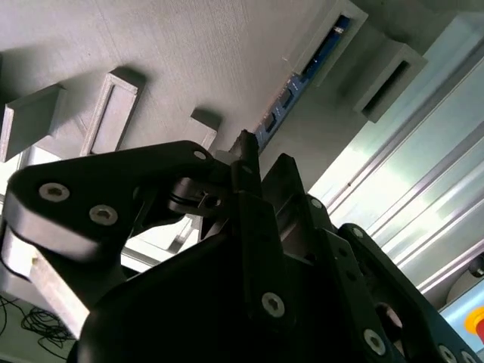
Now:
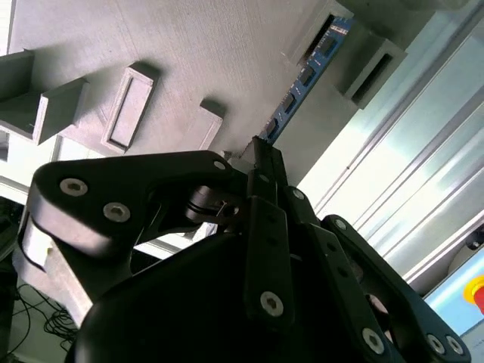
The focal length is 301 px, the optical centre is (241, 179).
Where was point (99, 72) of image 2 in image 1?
[77, 78]
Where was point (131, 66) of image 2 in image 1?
[112, 71]
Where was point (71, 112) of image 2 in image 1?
[46, 121]
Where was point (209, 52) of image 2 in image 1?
[201, 57]
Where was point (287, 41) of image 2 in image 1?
[289, 47]
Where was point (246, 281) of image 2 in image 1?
on the gripper
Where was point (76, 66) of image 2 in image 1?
[51, 71]
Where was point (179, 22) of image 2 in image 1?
[167, 22]
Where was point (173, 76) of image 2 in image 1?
[161, 83]
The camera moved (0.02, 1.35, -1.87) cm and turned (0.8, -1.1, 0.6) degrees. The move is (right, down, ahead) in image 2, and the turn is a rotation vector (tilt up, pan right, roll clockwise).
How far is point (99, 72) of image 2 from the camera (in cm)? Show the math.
In image 1: (77, 78)
Lens distortion: small
With the camera's turn undone = (77, 78) rotated by (-0.8, 1.1, -0.6) degrees = (84, 85)
Parallax in x = 84 − 99 = -15 px
Pixels from centre = 84 − 241 = -157 px
Depth = (focal length × move right − pixels from centre × move ahead) ÷ parallax = (301 × 0.02 − (-157) × (-1.87)) ÷ (-15) = (6.02 − 293.59) ÷ (-15) = -287.57 ÷ (-15) = 19.2 cm
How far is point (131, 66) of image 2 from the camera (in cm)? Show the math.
In image 1: (112, 71)
Lens distortion: small
With the camera's turn undone = (112, 71) rotated by (-0.8, 1.1, -0.6) degrees = (118, 78)
Parallax in x = 118 − 131 = -13 px
Pixels from centre = 118 − 241 = -123 px
Depth = (focal length × move right − pixels from centre × move ahead) ÷ parallax = (301 × 0.02 − (-123) × (-1.87)) ÷ (-13) = (6.02 − 230.01) ÷ (-13) = -223.99 ÷ (-13) = 17.2 cm
